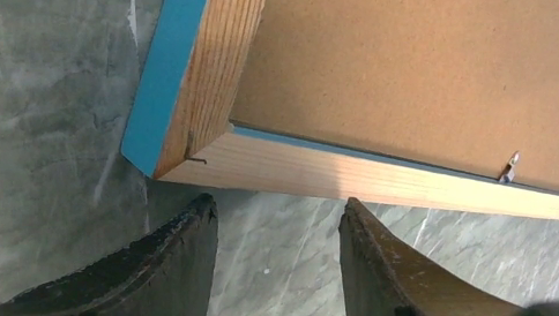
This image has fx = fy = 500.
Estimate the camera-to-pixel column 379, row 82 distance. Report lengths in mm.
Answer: 167 millimetres
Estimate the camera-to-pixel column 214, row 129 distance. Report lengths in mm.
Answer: 122 millimetres
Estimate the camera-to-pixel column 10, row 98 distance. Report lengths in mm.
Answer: 110 millimetres
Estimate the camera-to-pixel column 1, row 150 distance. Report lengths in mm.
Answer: 113 millimetres
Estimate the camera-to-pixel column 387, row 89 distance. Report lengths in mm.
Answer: 171 millimetres
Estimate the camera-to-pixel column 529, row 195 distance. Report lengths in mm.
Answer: 254 millimetres
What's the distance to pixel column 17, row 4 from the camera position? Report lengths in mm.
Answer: 104 millimetres
